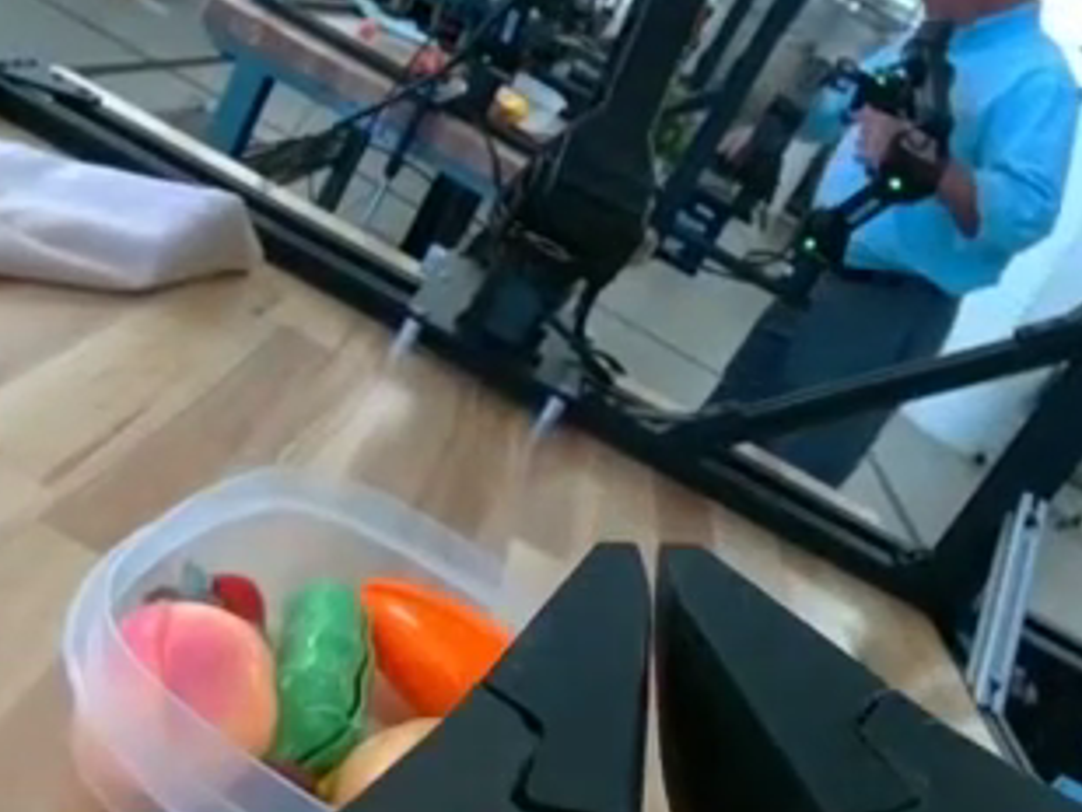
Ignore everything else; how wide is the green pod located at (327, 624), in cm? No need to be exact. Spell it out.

three centimetres

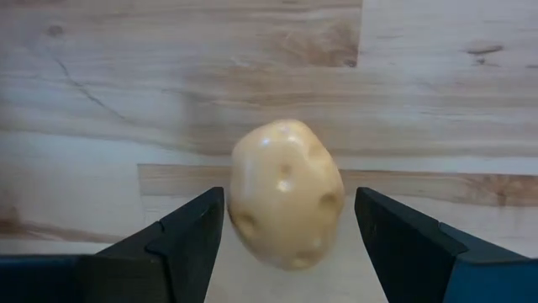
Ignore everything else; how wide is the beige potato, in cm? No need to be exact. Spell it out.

five centimetres

